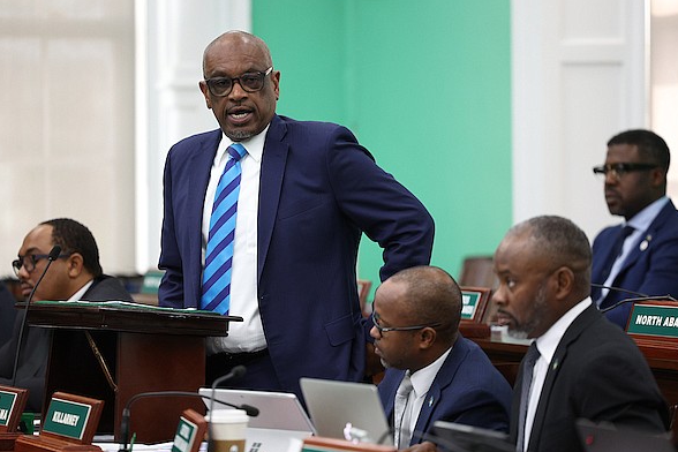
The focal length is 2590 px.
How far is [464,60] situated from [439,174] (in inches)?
26.3

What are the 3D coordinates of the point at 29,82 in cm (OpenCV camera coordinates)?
(-170, -79, 1423)

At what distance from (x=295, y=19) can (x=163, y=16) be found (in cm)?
120

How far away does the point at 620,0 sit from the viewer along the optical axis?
12.2m

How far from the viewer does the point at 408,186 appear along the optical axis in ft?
48.1

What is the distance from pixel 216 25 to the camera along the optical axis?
1406 cm

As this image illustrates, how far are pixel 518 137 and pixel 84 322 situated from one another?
667 cm

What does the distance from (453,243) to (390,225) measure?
7738mm

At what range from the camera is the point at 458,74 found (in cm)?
1431

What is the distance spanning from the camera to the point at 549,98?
12.3m

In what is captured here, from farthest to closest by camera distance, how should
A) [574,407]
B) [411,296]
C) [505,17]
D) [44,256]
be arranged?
[505,17] > [44,256] > [411,296] > [574,407]

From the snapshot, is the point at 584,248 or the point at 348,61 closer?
the point at 584,248

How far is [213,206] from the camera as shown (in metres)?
6.69

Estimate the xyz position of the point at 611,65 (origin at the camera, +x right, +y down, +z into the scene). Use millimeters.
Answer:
(1294, -763, 12299)

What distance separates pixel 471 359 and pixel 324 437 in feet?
4.43

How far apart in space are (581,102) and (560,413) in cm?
739

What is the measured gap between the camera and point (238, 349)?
256 inches

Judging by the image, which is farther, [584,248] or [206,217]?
[206,217]

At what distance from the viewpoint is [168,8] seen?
13940 millimetres

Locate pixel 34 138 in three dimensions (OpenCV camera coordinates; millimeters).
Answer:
(-1680, -480, 14275)

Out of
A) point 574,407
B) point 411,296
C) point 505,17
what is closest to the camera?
point 574,407

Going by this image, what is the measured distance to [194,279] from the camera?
21.8 feet
